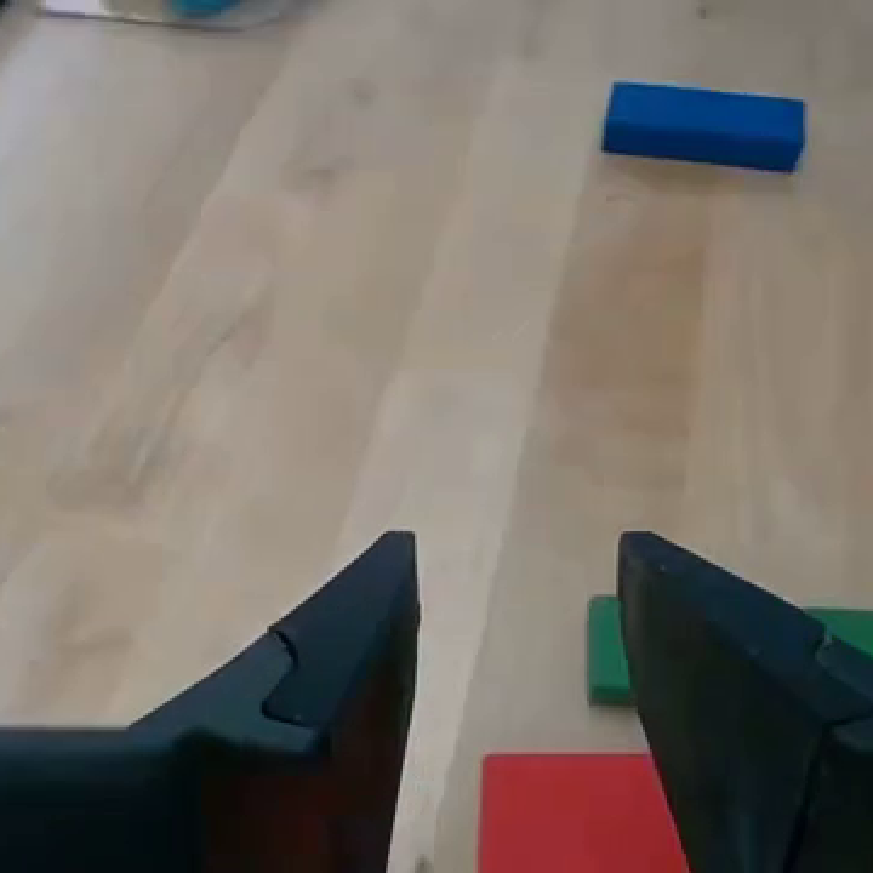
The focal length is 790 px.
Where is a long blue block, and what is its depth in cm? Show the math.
Position in the image: (672, 122)
Edge pixels: (608, 116), (803, 137)
Size in pixels = √((803 - 608)² + (137 - 116)²) = 196 px
True size ≈ 6.9 cm
Depth = focal length × true size / size in pixels = 790 × 6.9 / 196 = 27.8 cm
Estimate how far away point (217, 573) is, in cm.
22.4
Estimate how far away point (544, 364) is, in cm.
25.2
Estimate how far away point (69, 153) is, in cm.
32.3
